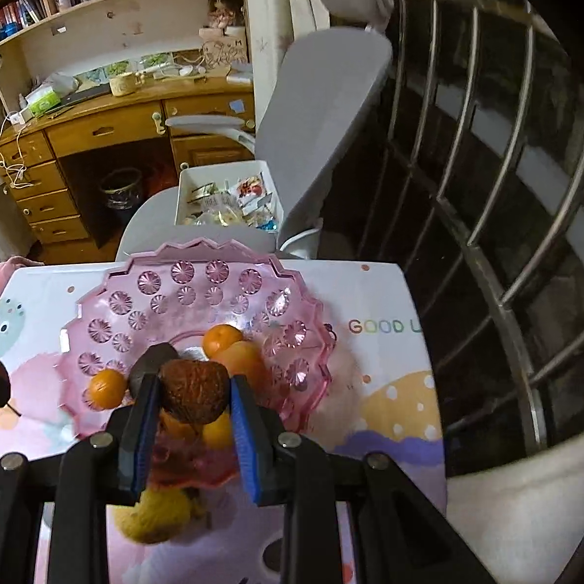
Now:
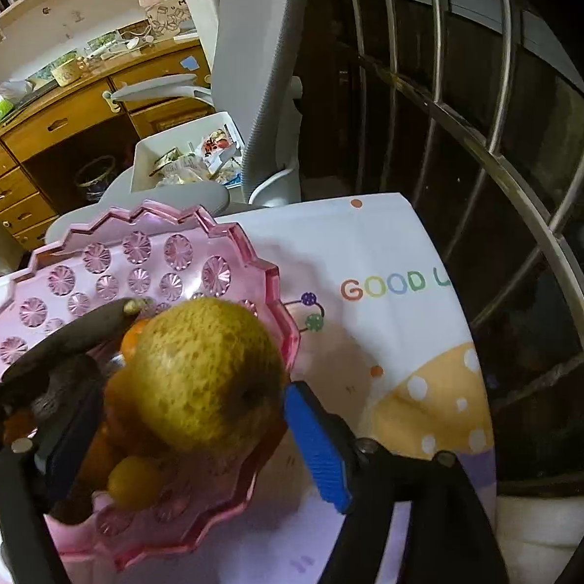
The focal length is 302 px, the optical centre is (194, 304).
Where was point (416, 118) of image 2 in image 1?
[417, 203]
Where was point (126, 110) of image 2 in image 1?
[169, 134]
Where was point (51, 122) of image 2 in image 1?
[97, 127]
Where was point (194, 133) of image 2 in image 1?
[232, 174]
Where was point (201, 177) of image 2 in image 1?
[237, 216]
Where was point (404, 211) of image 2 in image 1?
[398, 278]
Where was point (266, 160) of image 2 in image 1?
[301, 217]
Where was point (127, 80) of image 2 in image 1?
[178, 107]
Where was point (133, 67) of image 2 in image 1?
[187, 97]
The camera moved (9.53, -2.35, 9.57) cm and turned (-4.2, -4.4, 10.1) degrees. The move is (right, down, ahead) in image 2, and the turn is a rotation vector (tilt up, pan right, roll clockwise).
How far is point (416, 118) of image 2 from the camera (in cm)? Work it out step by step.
Match in image 1: (417, 203)
Lens distortion: too large to triangulate
Depth by eye ≈ 29.2 cm
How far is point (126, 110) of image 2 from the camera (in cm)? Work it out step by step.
Match in image 1: (169, 134)
Lens distortion: too large to triangulate
Depth by eye ≈ 82.7 cm
